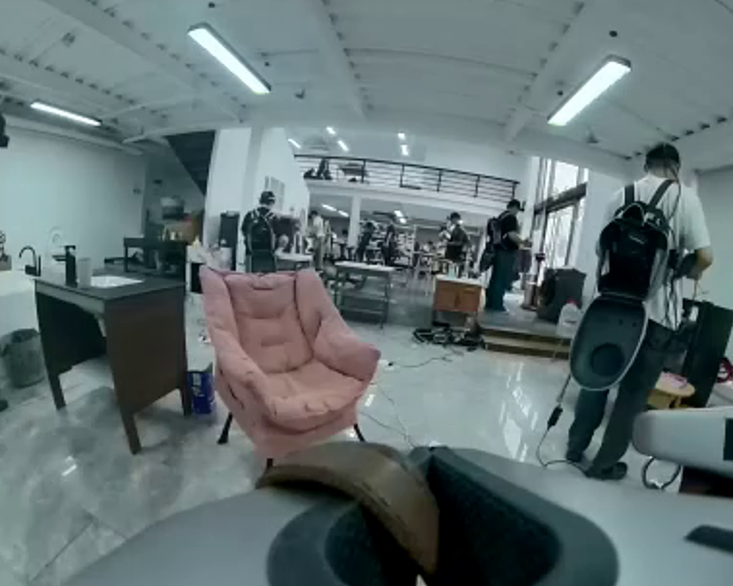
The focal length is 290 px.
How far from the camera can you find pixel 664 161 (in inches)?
35.06

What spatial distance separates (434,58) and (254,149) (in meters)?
2.755

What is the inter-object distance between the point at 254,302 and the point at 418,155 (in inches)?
192.51

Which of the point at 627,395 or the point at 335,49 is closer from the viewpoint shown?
the point at 627,395

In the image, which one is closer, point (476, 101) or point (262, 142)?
point (476, 101)

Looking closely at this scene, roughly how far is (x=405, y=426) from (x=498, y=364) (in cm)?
152.4

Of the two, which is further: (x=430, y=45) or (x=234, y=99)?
(x=234, y=99)

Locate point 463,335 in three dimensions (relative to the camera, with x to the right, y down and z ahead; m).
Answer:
(1.103, 0.491, 3.192)

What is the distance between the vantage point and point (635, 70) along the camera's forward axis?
4.543ft

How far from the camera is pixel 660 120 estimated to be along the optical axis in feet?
5.835

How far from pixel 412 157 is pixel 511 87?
3026 mm

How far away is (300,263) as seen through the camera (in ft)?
12.741

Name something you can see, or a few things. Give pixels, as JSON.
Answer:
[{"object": "strap", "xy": [368, 492]}]

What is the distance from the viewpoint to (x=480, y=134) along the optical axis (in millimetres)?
3260

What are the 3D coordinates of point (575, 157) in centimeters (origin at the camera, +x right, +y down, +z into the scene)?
(265.2, -185.2, 303.5)

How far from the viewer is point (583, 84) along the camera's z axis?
4.928 ft

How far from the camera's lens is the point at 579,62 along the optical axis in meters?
1.611

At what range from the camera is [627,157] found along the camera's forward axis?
109.60 inches
